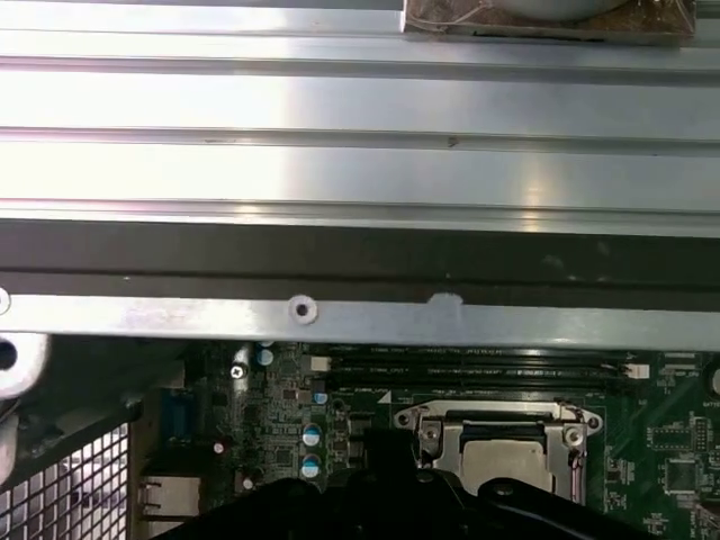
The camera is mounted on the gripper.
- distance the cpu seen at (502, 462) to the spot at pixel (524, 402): 3 centimeters
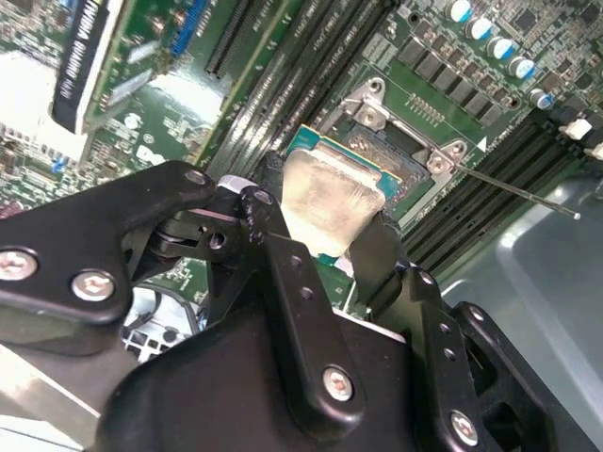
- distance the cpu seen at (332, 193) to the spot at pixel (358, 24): 8 centimeters
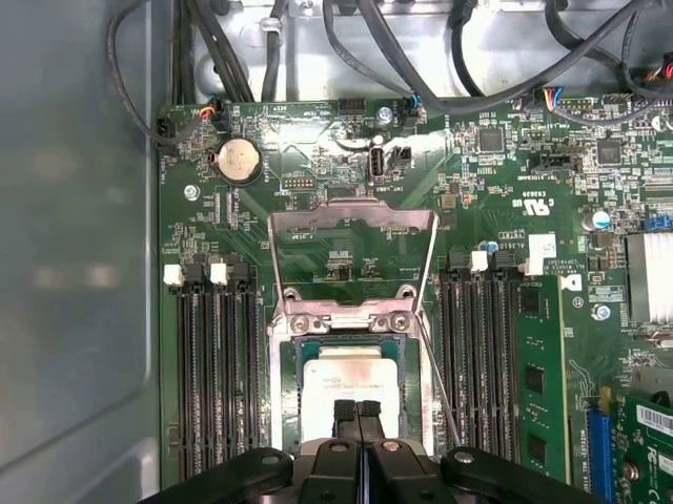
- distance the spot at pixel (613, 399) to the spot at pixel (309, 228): 16 centimeters
